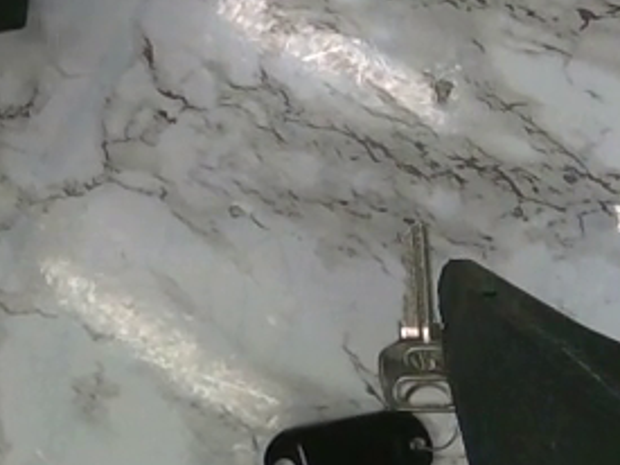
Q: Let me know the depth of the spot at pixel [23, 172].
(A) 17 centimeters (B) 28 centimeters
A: (B) 28 centimeters
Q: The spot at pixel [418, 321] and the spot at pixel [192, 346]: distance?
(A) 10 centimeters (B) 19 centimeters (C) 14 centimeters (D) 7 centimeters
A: (D) 7 centimeters
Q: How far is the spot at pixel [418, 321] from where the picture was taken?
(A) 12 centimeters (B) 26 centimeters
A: (B) 26 centimeters
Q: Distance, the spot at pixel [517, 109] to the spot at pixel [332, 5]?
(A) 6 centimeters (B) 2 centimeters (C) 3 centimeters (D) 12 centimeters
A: (A) 6 centimeters
